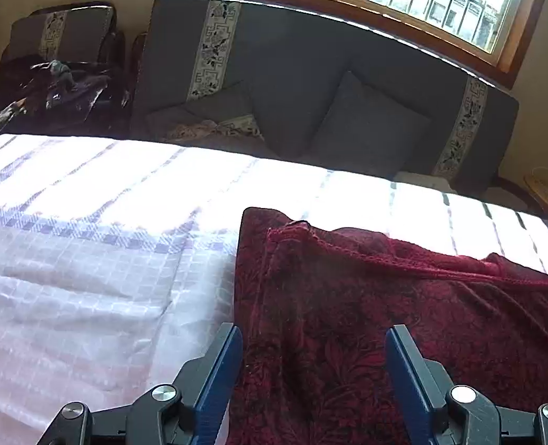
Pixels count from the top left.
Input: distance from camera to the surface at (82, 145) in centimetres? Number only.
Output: 38.9
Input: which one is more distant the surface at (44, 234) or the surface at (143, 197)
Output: surface at (143, 197)
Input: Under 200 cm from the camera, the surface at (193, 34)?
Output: Yes
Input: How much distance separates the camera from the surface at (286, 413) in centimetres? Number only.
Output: 13.8
